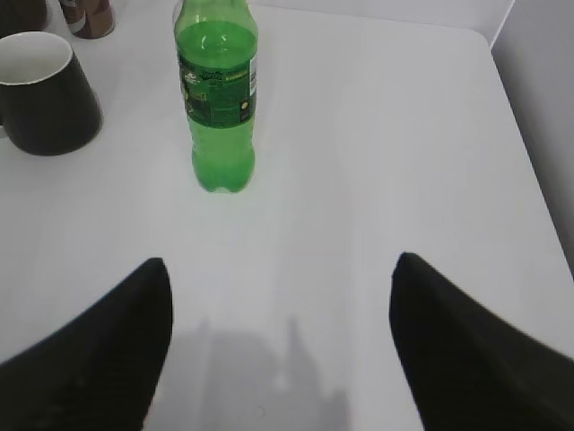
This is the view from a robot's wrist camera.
Tell me the distance from the viewpoint to the spot at pixel <486, 78>. Answer: Estimated at 54.8 centimeters.
Quick one: depth of the spot at pixel <500, 323>? Answer: Close to 8.5 centimeters.
How far off is the spot at pixel <239, 151> from whoever took this picture? Answer: About 37.8 centimeters.
Which has the larger distance to the camera, the spot at pixel <58, 140> or the spot at pixel <560, 102>? Answer: It's the spot at pixel <560, 102>.
The spot at pixel <48, 19> — depth? Answer: Around 54.8 centimeters.
Quick one: depth of the spot at pixel <282, 360>? Answer: Around 32.8 centimeters.
